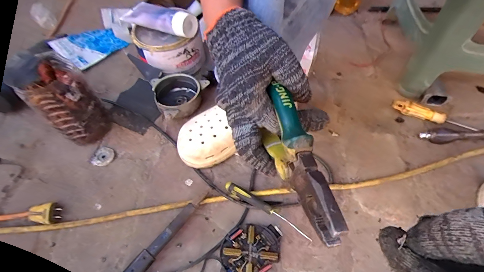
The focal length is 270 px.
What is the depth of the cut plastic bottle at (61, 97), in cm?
51.6
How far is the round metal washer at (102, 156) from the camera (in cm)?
52.6
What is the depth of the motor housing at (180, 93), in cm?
58.4
